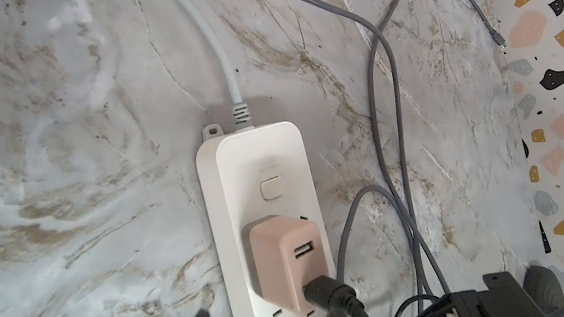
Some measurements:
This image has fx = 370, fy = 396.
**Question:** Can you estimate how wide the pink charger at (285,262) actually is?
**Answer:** About 3.9 cm across.

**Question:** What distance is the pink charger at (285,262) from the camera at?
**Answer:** Approximately 19.1 cm.

